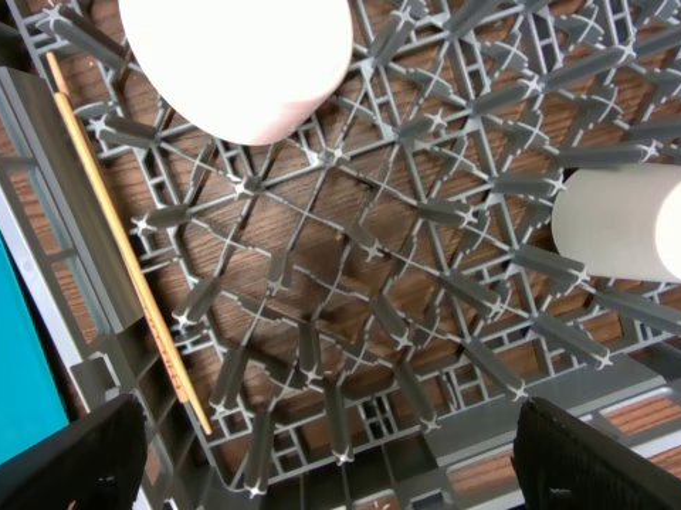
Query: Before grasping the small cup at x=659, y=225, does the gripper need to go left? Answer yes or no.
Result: no
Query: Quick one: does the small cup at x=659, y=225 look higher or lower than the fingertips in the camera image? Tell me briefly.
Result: The small cup at x=659, y=225 is higher in the camera image.
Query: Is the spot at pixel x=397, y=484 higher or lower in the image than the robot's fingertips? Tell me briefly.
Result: The spot at pixel x=397, y=484 is lower in the image.
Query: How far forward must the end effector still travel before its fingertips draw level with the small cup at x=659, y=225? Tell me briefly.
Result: Looks like 139 mm.
